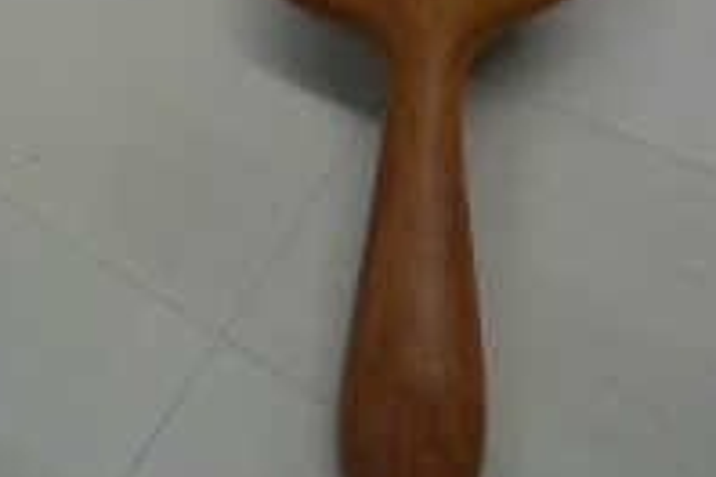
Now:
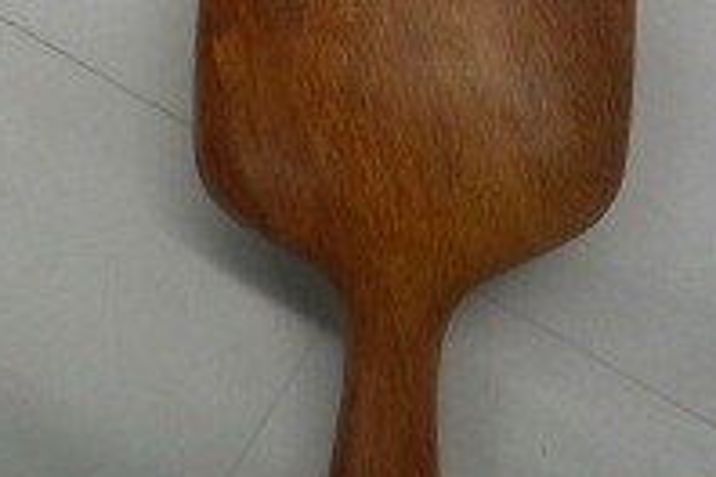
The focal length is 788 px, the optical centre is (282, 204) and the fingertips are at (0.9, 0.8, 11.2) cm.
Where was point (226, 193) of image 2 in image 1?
out of view
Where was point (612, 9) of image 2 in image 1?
out of view
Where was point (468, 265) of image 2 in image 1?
[480, 8]
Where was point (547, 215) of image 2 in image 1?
out of view
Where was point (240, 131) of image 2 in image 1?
out of view
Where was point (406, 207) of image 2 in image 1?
out of view
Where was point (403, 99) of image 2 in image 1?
out of view
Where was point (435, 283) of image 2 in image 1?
[455, 22]
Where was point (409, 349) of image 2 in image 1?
[436, 76]
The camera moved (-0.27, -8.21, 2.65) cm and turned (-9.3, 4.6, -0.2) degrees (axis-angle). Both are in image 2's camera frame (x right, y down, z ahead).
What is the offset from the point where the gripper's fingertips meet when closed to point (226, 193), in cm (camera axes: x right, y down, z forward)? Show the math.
Match in image 1: out of view, so can't triangulate
Depth ≈ 15.0 cm
Right of the camera = (x − centre x) × depth / focal length = (226 − 282) × 15.0 / 788 = -1.1 cm
Down from the camera = (y − centre y) × depth / focal length = (193 − 204) × 15.0 / 788 = -0.2 cm
From the fingertips = (right, down, depth) − fingertips = (-1.1, -0.2, 15.0) − (0.9, 0.8, 11.2) = (-2.0, -1.0, 3.8) cm
Would the fingertips close on that exact spot? no
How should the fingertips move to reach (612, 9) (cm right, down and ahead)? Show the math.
Match in image 1: out of view, so can't triangulate
Depth ≈ 14.3 cm
Right of the camera = (x − centre x) × depth / focal length = (612 − 282) × 14.3 / 788 = 6.0 cm
Down from the camera = (y − centre y) × depth / focal length = (9 − 204) × 14.3 / 788 = -3.5 cm
From the fingertips = (right, down, depth) − fingertips = (6.0, -3.5, 14.3) − (0.9, 0.8, 11.2) = (5.1, -4.3, 3.1) cm
Would the fingertips close on that exact spot? no
